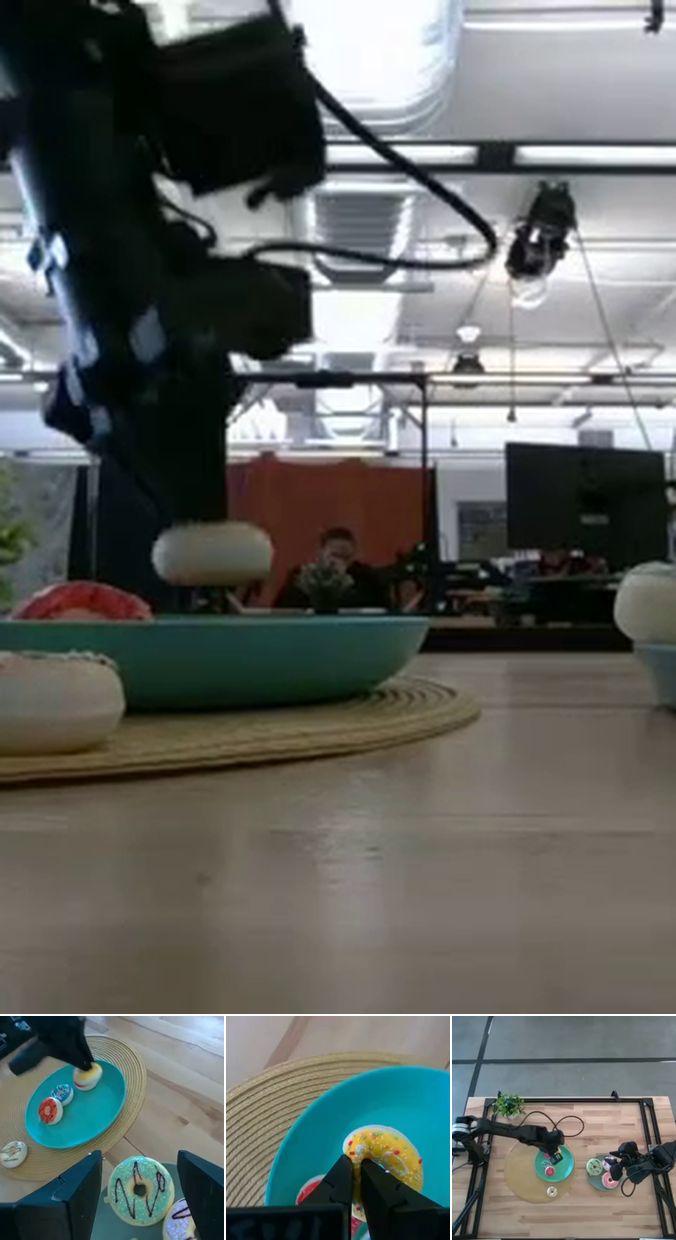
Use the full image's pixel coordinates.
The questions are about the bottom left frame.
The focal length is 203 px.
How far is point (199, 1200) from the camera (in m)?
0.082
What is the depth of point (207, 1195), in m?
0.076
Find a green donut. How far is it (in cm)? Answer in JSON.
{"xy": [138, 1189], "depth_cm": 25.6}
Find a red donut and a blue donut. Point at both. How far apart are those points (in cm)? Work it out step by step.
Red donut: at (49, 1111), depth ~ 36.0 cm
Blue donut: at (61, 1093), depth ~ 39.1 cm
Difference across the image ~ 3.9 cm
Depth difference = 39.1 - 36.0 = 3.1 cm
Distance = sqrt(difference across the image**2 + depth difference**2) = sqrt(3.9**2 + 3.1**2) = 5.0 cm
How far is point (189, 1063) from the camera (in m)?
0.374
